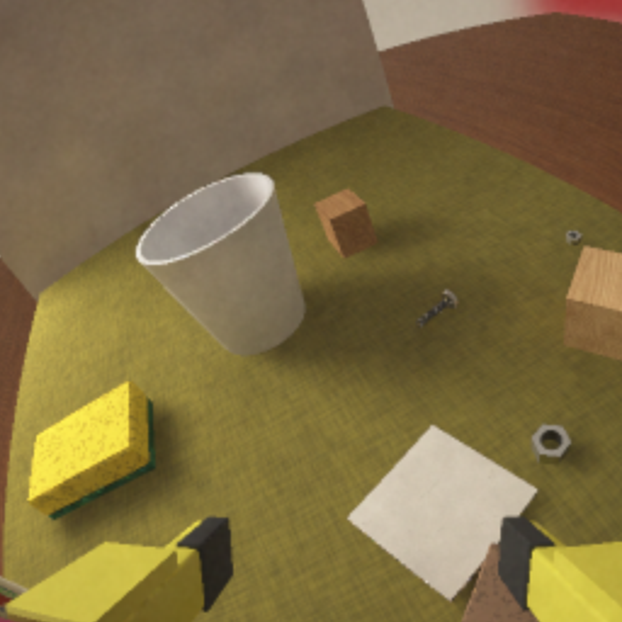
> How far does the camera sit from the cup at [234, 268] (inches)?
~10.1 in.
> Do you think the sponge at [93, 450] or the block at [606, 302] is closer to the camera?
The block.
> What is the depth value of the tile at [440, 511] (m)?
~0.184 m.
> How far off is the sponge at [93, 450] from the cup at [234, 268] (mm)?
~140 mm.
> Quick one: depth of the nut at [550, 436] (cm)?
~19.2 cm.
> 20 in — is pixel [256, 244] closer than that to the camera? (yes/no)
Yes.
